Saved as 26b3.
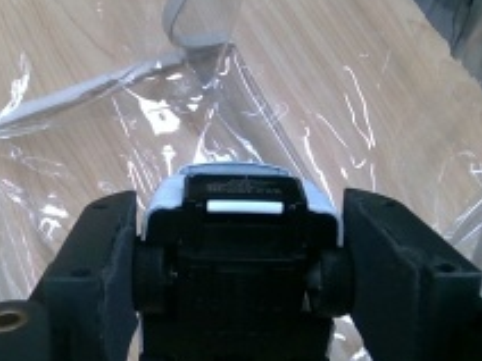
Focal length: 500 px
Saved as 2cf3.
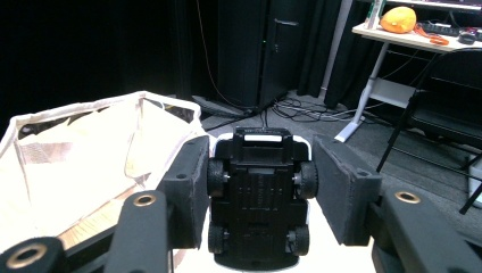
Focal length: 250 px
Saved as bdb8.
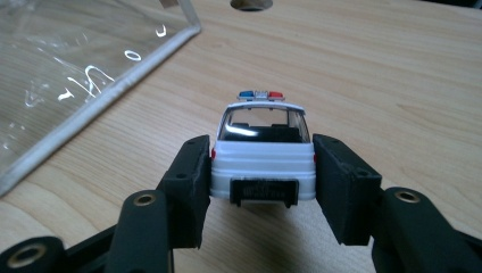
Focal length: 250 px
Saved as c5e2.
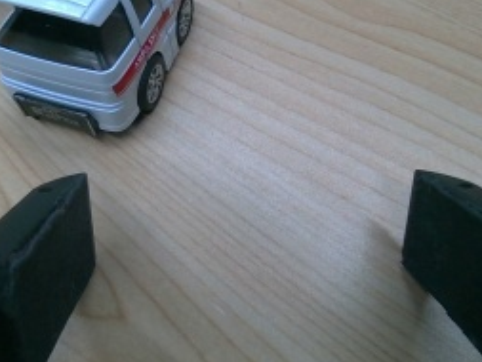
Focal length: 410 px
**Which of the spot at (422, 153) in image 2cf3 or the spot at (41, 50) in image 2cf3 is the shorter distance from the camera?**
The spot at (41, 50) in image 2cf3, I think.

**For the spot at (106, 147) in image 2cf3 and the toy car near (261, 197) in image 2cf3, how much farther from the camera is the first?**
The spot at (106, 147) in image 2cf3 is farther by 10.7 inches.

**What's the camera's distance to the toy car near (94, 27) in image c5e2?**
I'd estimate 3.7 inches.

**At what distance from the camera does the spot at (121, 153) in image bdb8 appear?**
Estimated at 6.0 inches.

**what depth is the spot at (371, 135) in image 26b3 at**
Approximately 13.5 inches.

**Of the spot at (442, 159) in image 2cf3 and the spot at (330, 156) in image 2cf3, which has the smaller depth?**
Should be the spot at (330, 156) in image 2cf3.

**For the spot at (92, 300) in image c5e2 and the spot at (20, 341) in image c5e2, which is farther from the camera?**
The spot at (92, 300) in image c5e2 is deeper.

